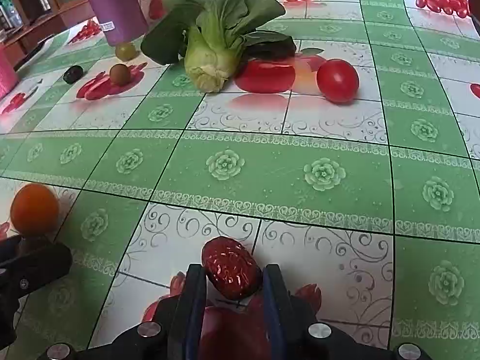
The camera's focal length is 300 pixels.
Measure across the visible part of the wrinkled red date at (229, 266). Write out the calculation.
Actual size: about 3.0 cm
Edge pixels: (213, 238), (248, 297)
Size in the image = sqrt((248 - 213)^2 + (297 - 238)^2) = 69 px
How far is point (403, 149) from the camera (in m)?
0.157
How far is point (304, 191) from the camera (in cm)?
15.4
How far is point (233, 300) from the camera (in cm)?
12.1
